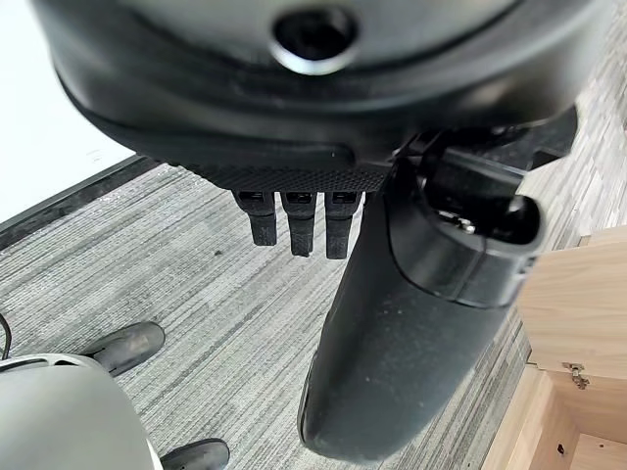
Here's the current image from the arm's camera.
What distance separates point column 354, row 345 from the camera? Round it.
Answer:
0.07 m.
How far away does point column 69, row 222 sit from the point where this was shot? Round it.
Answer:
0.51 m.
Give me the range from the camera to point column 166, row 248. Round it.
Answer:
0.57 m.
Range to point column 230, row 86? Round it.
Answer:
0.05 m.
How far does the camera sit from point column 146, row 305? Round it.
Answer:
0.54 m.
